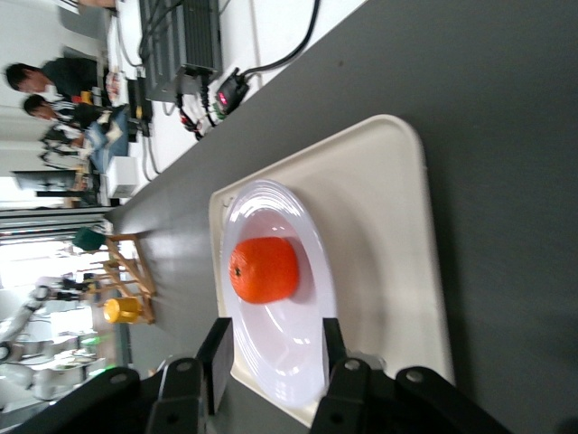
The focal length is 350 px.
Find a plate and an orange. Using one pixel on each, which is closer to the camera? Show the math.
Plate: pixel (280, 334), depth ≈ 39.5 cm
Orange: pixel (264, 268), depth ≈ 32.5 cm
Compare the depths: 32.5 < 39.5
Closer: orange
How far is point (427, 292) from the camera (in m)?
0.235
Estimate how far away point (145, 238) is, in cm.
100.1
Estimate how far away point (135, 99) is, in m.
0.924
